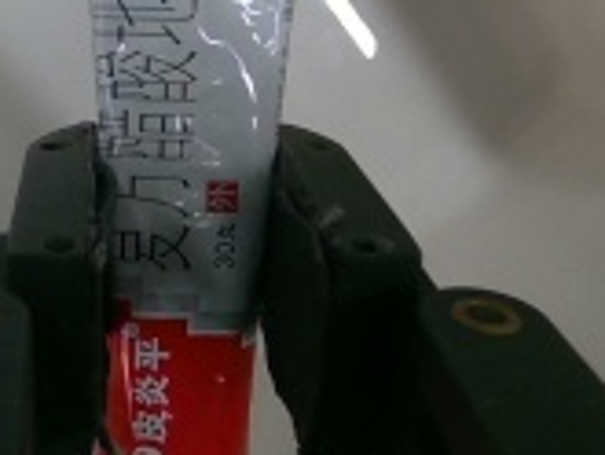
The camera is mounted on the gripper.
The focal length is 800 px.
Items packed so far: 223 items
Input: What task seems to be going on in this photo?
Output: A gripper is grasping a packaged ointment.
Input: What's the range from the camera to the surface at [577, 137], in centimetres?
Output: 18.0 centimetres.
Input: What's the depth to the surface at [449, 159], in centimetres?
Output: 17.7 centimetres.
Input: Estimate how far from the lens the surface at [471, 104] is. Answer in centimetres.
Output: 17.4 centimetres.
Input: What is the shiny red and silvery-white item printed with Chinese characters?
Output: An ointment package
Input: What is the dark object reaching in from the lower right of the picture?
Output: A gripper finger
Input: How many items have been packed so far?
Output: 223 items
